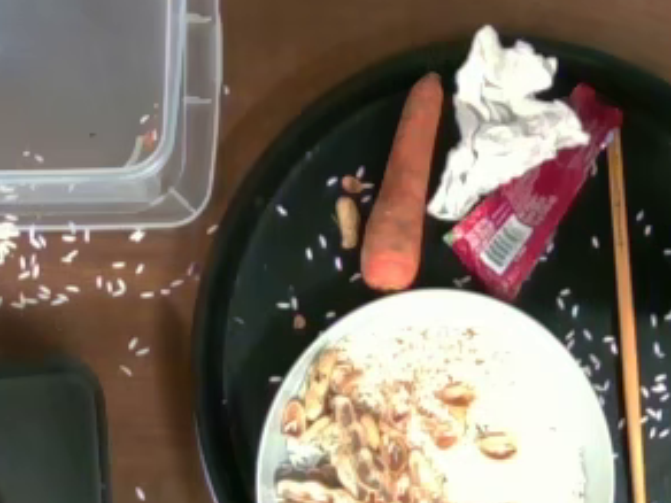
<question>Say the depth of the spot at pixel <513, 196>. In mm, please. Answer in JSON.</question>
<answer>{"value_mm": 413}</answer>
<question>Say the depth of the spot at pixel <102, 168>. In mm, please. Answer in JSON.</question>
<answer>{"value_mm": 393}</answer>
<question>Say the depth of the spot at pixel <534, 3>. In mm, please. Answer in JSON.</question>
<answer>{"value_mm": 451}</answer>
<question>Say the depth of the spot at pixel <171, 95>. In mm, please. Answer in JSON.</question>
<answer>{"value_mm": 401}</answer>
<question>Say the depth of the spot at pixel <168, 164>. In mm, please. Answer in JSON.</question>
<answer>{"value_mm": 394}</answer>
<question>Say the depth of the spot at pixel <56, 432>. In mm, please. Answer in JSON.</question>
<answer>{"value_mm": 368}</answer>
